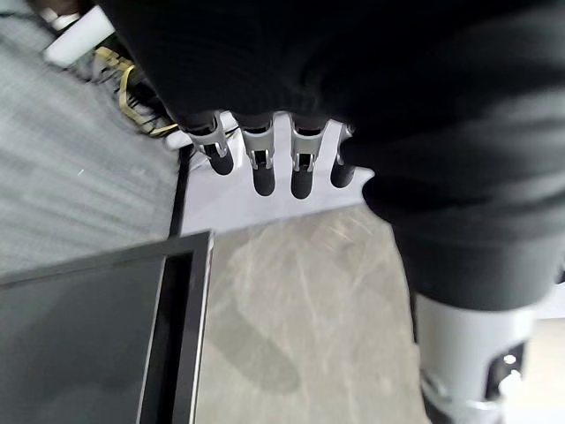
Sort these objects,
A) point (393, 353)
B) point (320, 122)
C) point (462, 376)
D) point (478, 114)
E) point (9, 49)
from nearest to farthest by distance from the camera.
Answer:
point (478, 114) < point (462, 376) < point (320, 122) < point (393, 353) < point (9, 49)

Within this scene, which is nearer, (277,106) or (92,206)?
(277,106)

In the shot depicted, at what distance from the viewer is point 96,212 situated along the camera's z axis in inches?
29.39

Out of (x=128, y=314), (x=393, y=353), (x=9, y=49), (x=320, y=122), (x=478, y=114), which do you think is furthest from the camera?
(x=9, y=49)

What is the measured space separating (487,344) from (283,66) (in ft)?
0.253

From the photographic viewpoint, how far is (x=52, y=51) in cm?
66.0

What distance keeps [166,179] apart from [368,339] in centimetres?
93.8

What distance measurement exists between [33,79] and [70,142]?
155mm

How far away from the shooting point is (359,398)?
17.6 cm

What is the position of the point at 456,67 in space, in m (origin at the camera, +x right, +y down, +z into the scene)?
(0.026, -0.025, 0.043)

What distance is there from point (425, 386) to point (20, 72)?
95.3 cm

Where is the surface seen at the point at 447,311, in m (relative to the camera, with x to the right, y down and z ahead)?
(0.037, 0.019, 0.065)

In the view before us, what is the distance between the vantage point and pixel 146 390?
234 millimetres

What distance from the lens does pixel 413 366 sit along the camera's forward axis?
169 millimetres

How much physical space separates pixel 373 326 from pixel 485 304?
13.6cm

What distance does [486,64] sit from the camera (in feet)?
0.137

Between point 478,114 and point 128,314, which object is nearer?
point 478,114

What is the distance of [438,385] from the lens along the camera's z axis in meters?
0.075

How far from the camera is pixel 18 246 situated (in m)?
0.588

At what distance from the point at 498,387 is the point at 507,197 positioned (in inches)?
1.96

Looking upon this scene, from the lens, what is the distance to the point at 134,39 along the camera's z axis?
65mm

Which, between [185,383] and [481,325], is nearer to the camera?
[481,325]

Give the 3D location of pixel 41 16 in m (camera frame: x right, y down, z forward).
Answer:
(-0.600, -0.520, 0.665)
